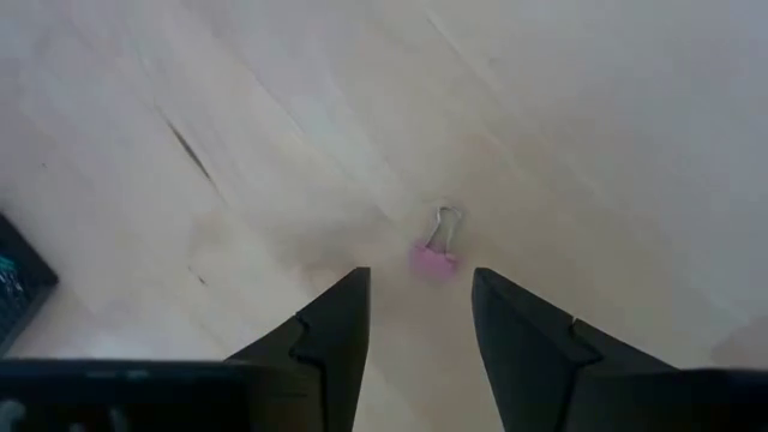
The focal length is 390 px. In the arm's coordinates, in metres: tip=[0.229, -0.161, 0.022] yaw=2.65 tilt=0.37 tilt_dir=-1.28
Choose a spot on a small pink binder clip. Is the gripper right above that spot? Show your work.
Small pink binder clip: pixel (435, 259)
Going straight down, the gripper lands at: (441, 262)
Offset right in the picture ≈ -0.003 m
Offset up in the picture ≈ 0.001 m
Picture right, in the arm's axes = (cos(yaw), sin(yaw)) = (cos(2.65), sin(2.65)) = (-0.882, 0.472)
Picture up, in the arm's axes = (-sin(yaw), cos(yaw)) = (-0.472, -0.882)
Move = offset right × picture right + offset up × picture up = -0.003 × (-0.882, 0.472) + 0.001 × (-0.472, -0.882) = (0.002, -0.002) m
Target = tip + move = (0.229, -0.161) + (0.002, -0.002) = (0.231, -0.163) m
Length of the move = √(0.002² + (-0.002)²) = 0.003 m
Lined up (within 0.02 m)? 0.003 < 0.02, so yes
